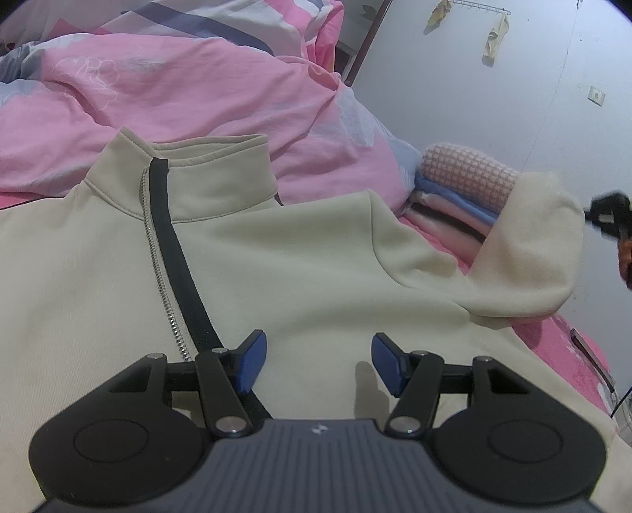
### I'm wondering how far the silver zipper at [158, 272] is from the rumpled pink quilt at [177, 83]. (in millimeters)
265 mm

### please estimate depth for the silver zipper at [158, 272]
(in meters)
0.167 m

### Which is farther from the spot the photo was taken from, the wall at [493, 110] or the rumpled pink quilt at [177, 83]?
the wall

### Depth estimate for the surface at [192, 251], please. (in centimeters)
19.3 cm

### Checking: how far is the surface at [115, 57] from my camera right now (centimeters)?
22.7 cm

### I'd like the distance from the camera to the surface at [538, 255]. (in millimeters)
339 mm

